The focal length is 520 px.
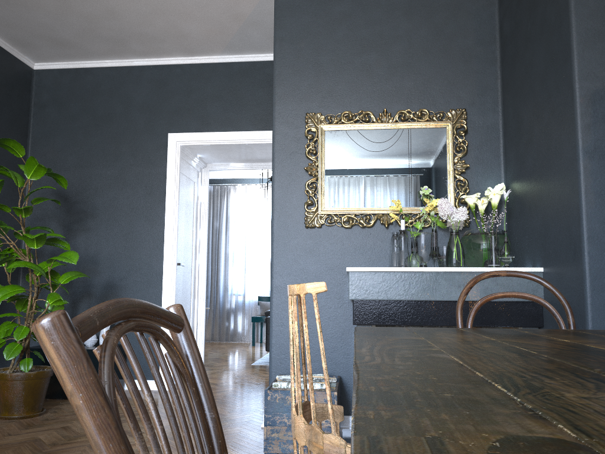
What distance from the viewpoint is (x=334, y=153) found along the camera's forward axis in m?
3.44

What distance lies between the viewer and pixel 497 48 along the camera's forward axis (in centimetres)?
343

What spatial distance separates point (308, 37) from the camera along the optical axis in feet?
11.7

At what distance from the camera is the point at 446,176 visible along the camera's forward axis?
335 cm

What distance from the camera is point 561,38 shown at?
241cm

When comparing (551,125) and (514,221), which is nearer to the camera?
(551,125)

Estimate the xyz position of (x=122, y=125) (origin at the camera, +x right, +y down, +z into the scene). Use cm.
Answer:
(-167, -102, 486)

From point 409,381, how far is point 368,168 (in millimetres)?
2877

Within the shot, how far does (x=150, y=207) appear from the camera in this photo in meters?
4.74

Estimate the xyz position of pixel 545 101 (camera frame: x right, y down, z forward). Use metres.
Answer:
(1.21, -0.67, 2.62)

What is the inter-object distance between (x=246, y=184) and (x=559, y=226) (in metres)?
7.32

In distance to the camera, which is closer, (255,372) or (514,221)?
(514,221)

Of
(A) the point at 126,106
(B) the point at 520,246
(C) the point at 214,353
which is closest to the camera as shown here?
(B) the point at 520,246

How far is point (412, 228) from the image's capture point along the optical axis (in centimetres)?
335

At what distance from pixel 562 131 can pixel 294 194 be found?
5.39 feet

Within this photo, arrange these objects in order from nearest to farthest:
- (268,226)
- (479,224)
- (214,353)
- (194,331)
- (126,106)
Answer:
(479,224), (126,106), (194,331), (214,353), (268,226)

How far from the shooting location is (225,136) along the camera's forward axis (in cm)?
471

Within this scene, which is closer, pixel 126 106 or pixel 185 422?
pixel 185 422

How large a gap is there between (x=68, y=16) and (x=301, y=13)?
6.36ft

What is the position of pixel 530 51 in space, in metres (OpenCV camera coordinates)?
(1.23, -0.99, 2.83)

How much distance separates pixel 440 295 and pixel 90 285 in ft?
10.8

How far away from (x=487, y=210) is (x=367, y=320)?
1.18 m

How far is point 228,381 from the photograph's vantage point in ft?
16.4
